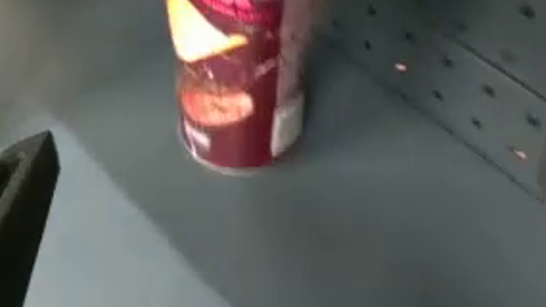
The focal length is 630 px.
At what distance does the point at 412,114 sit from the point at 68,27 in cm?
21.4

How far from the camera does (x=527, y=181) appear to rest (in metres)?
0.32

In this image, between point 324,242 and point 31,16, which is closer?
point 324,242

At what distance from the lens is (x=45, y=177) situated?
0.12 metres

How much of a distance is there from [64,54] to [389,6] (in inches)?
7.53

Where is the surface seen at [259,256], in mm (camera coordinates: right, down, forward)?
(-7, 50, 304)

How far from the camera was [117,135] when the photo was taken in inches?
13.45

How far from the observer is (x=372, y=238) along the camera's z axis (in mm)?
309

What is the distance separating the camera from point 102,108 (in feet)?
1.15

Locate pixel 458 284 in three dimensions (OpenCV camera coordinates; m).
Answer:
(0.088, 0.062, 0.296)

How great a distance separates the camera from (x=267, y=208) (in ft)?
1.04

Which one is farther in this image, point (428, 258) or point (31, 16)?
point (31, 16)

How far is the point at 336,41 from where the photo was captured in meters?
0.38

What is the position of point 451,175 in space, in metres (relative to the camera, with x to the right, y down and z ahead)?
(0.093, 0.012, 0.329)

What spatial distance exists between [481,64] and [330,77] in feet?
0.29

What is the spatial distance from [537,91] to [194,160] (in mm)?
173

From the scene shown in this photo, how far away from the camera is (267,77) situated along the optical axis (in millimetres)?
272

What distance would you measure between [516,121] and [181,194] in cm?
17.3

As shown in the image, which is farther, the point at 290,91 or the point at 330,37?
the point at 330,37

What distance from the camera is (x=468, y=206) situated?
12.55 inches

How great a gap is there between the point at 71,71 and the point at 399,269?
0.709 feet
